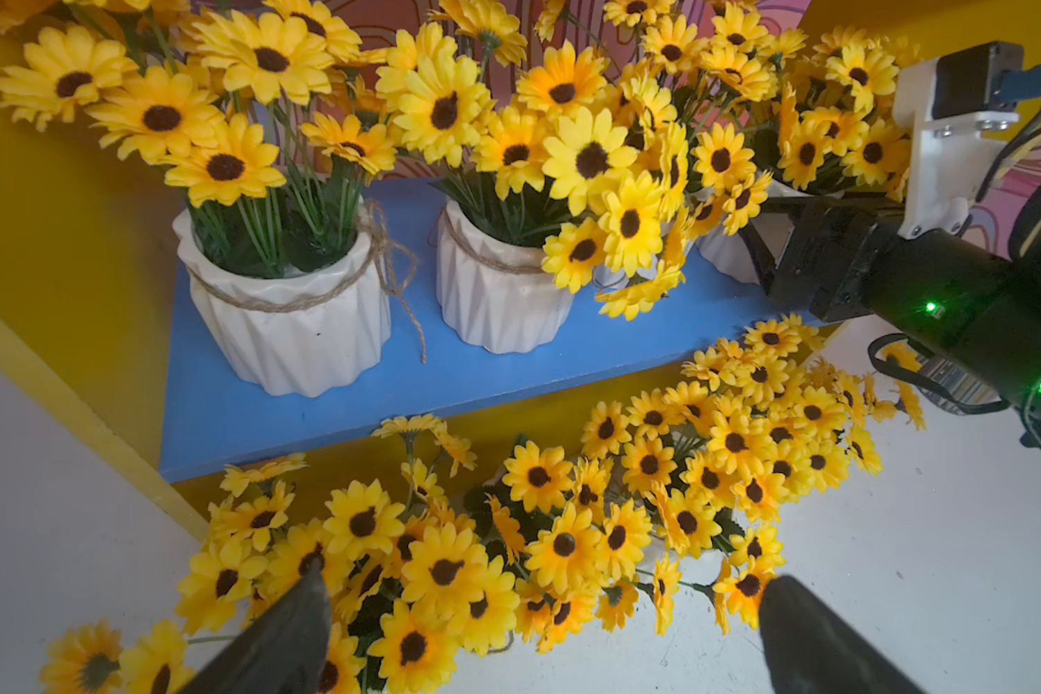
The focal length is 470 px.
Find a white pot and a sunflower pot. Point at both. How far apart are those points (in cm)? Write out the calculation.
White pot: pixel (505, 312), depth ≈ 26.7 cm
Sunflower pot: pixel (732, 263), depth ≈ 38.0 cm
Gap across the image ≈ 18.1 cm
Depth gap = 38.0 - 26.7 = 11.3 cm
Straight-line distance = √(gap across the image² + depth gap²) = √(18.1² + 11.3²) = 21.3 cm
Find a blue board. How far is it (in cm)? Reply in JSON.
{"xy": [226, 425], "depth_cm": 23.8}
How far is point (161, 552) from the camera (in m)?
0.322
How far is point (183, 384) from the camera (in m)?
0.246
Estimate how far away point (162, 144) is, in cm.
15.8
